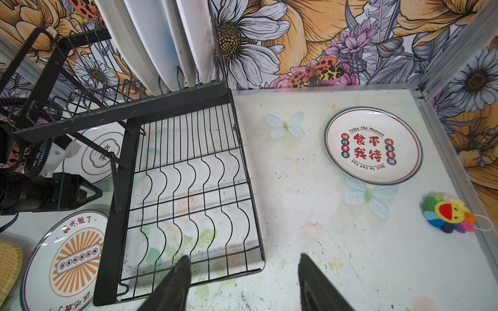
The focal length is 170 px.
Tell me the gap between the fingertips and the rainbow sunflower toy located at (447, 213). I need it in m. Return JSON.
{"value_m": 0.445}
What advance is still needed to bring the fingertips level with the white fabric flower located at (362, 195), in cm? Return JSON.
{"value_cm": 24.0}
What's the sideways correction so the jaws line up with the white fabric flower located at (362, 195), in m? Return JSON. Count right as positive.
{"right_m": 0.255}
